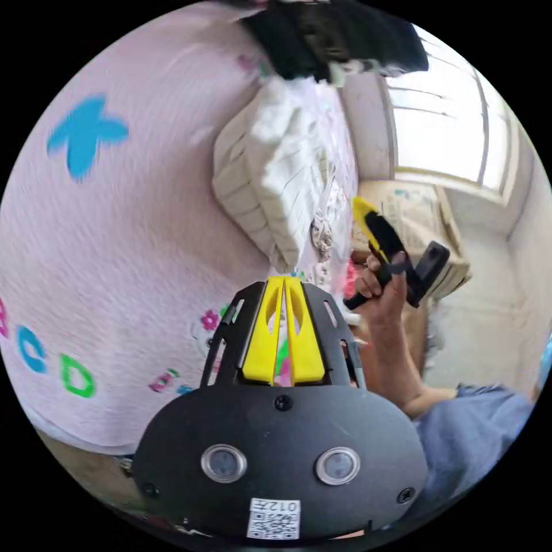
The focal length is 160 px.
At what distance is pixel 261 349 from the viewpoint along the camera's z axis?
72 mm

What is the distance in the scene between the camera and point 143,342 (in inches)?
4.75

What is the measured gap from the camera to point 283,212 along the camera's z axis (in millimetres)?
199

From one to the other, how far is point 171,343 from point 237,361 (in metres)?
0.135

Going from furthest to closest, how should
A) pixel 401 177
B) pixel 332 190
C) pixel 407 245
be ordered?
1. pixel 401 177
2. pixel 407 245
3. pixel 332 190

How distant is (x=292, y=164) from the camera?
0.202 metres

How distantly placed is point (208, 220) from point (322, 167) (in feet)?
1.119

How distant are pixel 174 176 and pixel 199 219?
5.4cm

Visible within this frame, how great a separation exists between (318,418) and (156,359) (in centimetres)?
17.4

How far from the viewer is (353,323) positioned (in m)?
0.879

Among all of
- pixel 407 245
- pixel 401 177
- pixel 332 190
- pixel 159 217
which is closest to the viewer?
pixel 159 217

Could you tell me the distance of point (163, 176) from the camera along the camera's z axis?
111 mm

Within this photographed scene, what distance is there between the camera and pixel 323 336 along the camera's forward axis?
7.6 centimetres

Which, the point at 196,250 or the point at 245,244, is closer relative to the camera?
the point at 196,250

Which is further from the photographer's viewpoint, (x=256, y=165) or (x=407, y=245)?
(x=407, y=245)

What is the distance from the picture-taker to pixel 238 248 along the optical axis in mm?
218

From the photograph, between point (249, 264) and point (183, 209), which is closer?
point (183, 209)

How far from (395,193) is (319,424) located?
1763 millimetres

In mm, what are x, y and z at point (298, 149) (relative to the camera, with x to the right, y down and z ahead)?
(33, -213, 208)

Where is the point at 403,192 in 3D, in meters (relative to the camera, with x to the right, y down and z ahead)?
(1.183, -0.839, 1.109)

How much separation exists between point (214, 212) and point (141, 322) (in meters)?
0.144

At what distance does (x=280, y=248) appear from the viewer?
0.806 feet

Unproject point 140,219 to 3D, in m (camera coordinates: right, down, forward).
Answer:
(-0.122, -0.054, 0.106)
